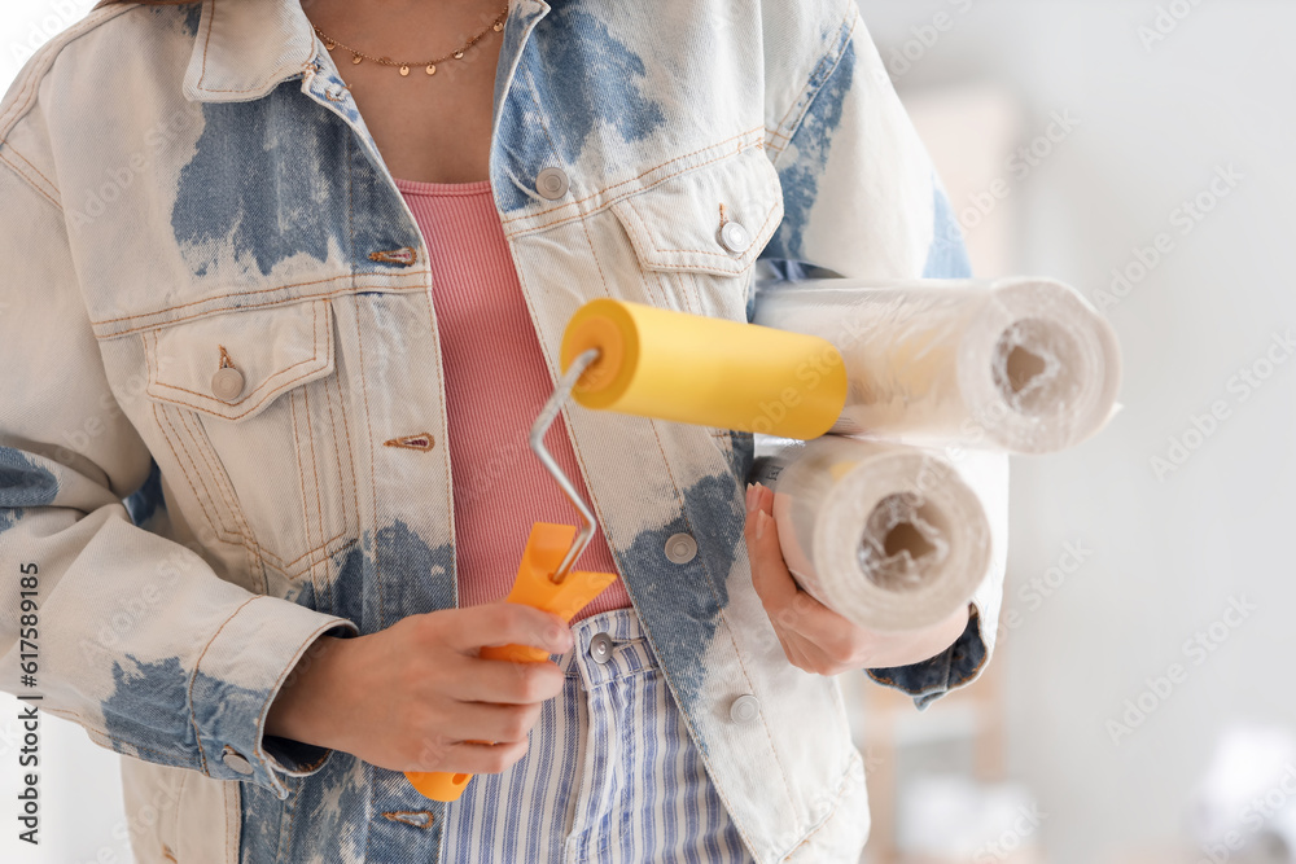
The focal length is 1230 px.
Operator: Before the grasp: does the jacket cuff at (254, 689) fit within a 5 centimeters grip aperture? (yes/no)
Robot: No.
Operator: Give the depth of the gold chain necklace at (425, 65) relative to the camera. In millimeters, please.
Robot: That's 895 millimeters.
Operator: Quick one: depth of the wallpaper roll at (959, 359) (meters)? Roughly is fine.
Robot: Looks like 0.63 meters.
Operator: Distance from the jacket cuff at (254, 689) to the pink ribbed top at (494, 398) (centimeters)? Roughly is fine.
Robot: Roughly 25 centimeters.
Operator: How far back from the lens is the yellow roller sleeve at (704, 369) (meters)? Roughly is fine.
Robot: 0.64 meters.
